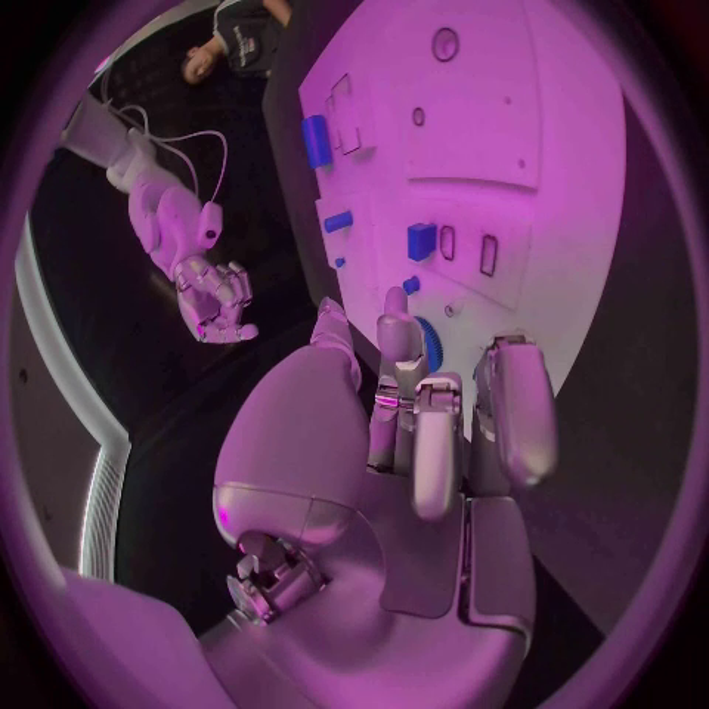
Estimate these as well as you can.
Looking through the camera, the point at (321, 163) is about 227 millimetres away.
Looking through the camera, the point at (375, 130) is about 156 millimetres away.
Looking through the camera, the point at (415, 177) is about 143 millimetres away.
